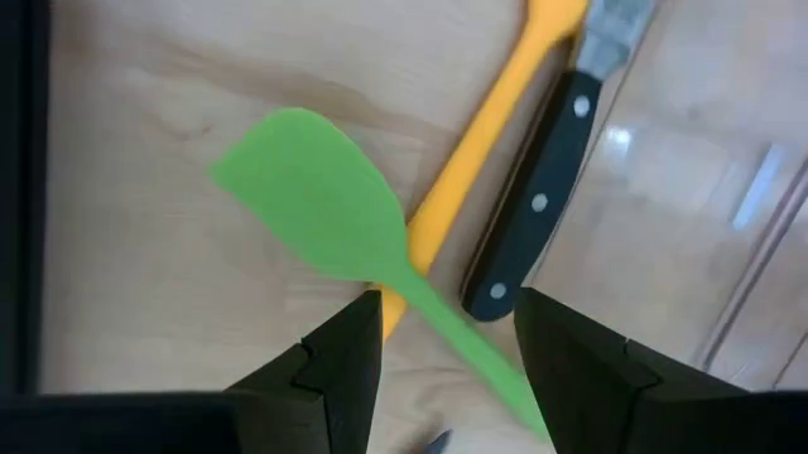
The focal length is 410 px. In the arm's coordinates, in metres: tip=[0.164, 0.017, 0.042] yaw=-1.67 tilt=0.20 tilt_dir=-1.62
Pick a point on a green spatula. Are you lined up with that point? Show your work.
Green spatula: at (321, 216)
Where the gripper would land: (414, 249)
Gap right in the image ≈ -0.031 m
Gap up in the image ≈ 0.017 m
Image right, in the arm's axes = (cos(yaw), sin(yaw)) = (cos(-1.67), sin(-1.67)) = (-0.099, -0.995)
Image up, in the arm's axes = (-sin(yaw), cos(yaw)) = (0.995, -0.099)
Move = gap right × image right + gap up × image up = -0.031 × (-0.099, -0.995) + 0.017 × (0.995, -0.099) = (0.020, 0.029) m
Goal = tip + move = (0.164, 0.017) + (0.020, 0.029) = (0.184, 0.046) m
Distance to move = √(0.020² + 0.029²) = 0.035 m
Lined up (within 0.02 m)? 0.035 ≥ 0.02, so no
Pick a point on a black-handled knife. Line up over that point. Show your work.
Black-handled knife: at (537, 201)
Where the gripper would land: (414, 249)
Gap right in the image ≈ 0.044 m
Gap up in the image ≈ 0.016 m
Image right, in the arm's axes = (cos(yaw), sin(yaw)) = (cos(-1.67), sin(-1.67)) = (-0.099, -0.995)
Image up, in the arm's axes = (-sin(yaw), cos(yaw)) = (0.995, -0.099)
Move = gap right × image right + gap up × image up = 0.044 × (-0.099, -0.995) + 0.016 × (0.995, -0.099) = (0.012, -0.045) m
Goal = tip + move = (0.164, 0.017) + (0.012, -0.045) = (0.176, -0.028) m
Distance to move = √(0.012² + (-0.045)²) = 0.047 m
Lined up before the move (within 0.02 m)? 0.047 ≥ 0.02, so no
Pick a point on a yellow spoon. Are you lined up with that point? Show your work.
Yellow spoon: at (474, 150)
Where the gripper would land: (414, 249)
Gap right in the image ≈ 0.022 m
Gap up in the image ≈ 0.034 m
Image right, in the arm's axes = (cos(yaw), sin(yaw)) = (cos(-1.67), sin(-1.67)) = (-0.099, -0.995)
Image up, in the arm's axes = (-sin(yaw), cos(yaw)) = (0.995, -0.099)
Move = gap right × image right + gap up × image up = 0.022 × (-0.099, -0.995) + 0.034 × (0.995, -0.099) = (0.032, -0.025) m
Goal = tip + move = (0.164, 0.017) + (0.032, -0.025) = (0.196, -0.008) m
Distance to move = √(0.032² + (-0.025)²) = 0.041 m
Lined up (within 0.02 m)? 0.041 ≥ 0.02, so no
